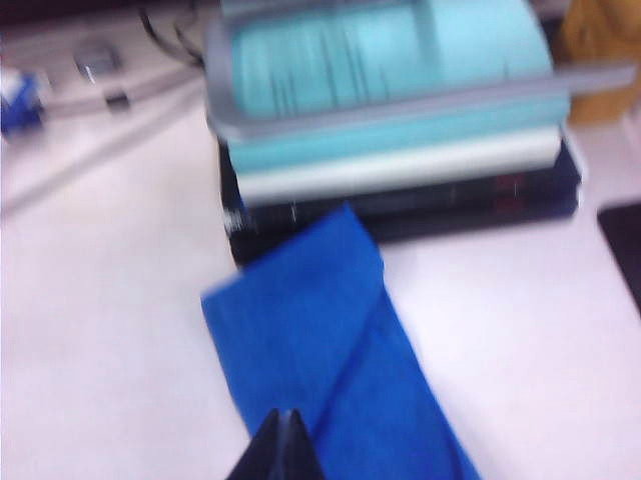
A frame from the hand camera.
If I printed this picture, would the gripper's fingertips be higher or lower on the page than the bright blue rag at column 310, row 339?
lower
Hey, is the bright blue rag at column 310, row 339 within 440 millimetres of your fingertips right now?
yep
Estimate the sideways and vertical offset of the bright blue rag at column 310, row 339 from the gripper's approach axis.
7 millimetres to the left, then 171 millimetres down
